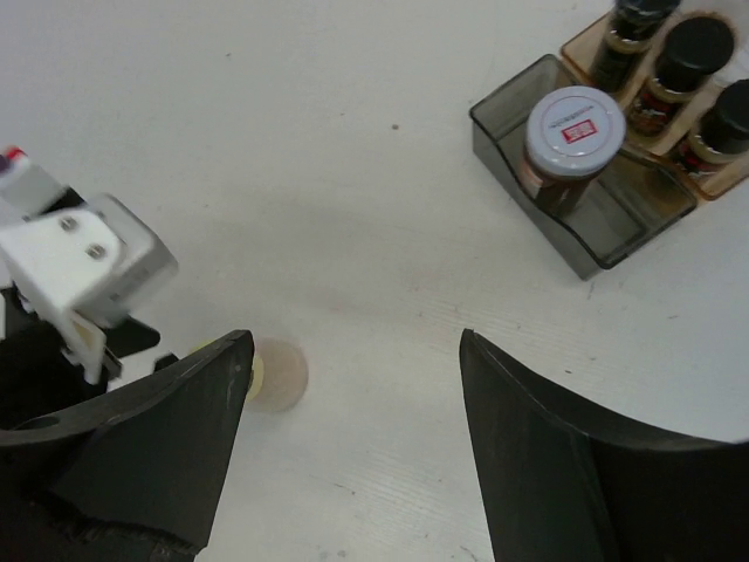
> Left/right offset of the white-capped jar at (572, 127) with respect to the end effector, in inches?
right by 5.4 in
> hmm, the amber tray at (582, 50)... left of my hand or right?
right
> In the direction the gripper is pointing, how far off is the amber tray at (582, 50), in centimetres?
28.9 cm
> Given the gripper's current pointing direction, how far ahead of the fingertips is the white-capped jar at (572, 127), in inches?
7.6 in
